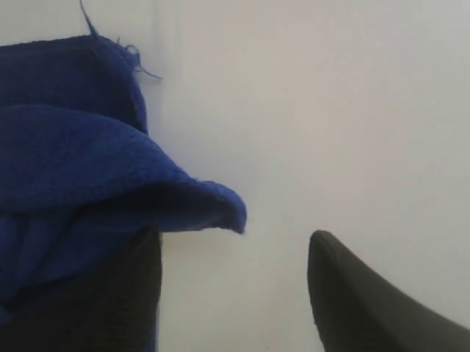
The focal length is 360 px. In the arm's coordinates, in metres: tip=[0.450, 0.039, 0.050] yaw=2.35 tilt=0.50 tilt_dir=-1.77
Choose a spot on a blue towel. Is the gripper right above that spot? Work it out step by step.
Blue towel: at (64, 220)
Going straight down, the gripper lands at: (259, 236)
Offset right in the image ≈ -0.080 m
Offset up in the image ≈ 0.007 m
Image right, in the arm's axes = (cos(yaw), sin(yaw)) = (cos(2.35), sin(2.35)) = (-0.703, 0.711)
Image up, in the arm's axes = (-sin(yaw), cos(yaw)) = (-0.711, -0.703)
Move = offset right · image right + offset up · image up = -0.080 · (-0.703, 0.711) + 0.007 · (-0.711, -0.703) = (0.051, -0.062) m
New position = tip + move = (0.450, 0.039) + (0.051, -0.062) = (0.501, -0.023) m
Length of the move = √(0.051² + (-0.062)²) = 0.080 m
Lined up (within 0.02 m)? 0.080 ≥ 0.02, so no
